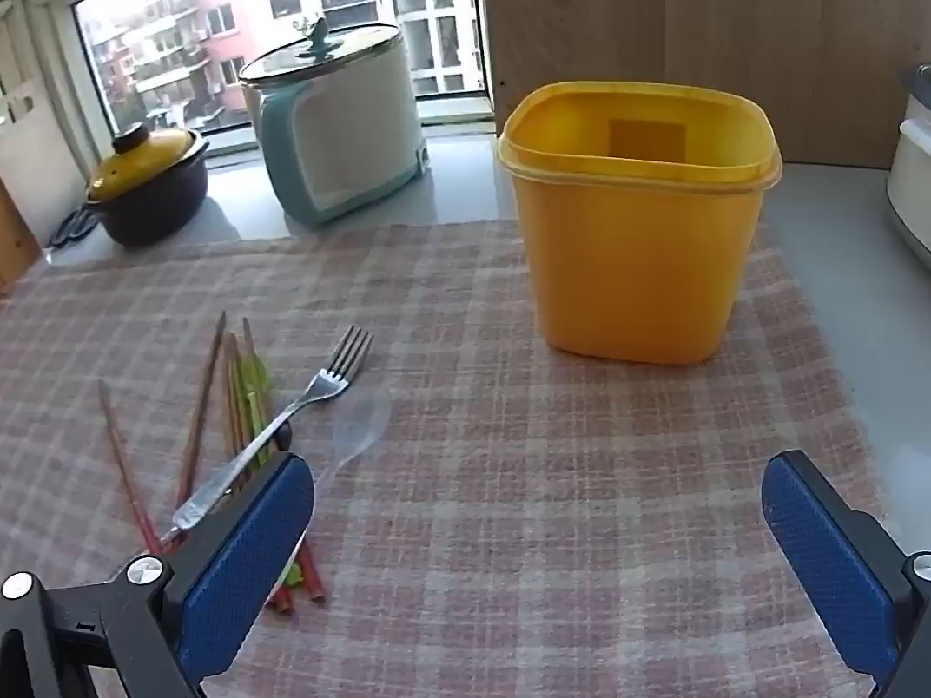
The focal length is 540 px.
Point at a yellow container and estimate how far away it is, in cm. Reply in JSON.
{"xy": [637, 182], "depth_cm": 23.0}
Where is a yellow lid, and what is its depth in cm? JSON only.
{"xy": [146, 151], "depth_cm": 46.0}
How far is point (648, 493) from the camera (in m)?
0.26
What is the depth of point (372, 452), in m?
0.29
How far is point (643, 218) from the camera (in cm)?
24.7
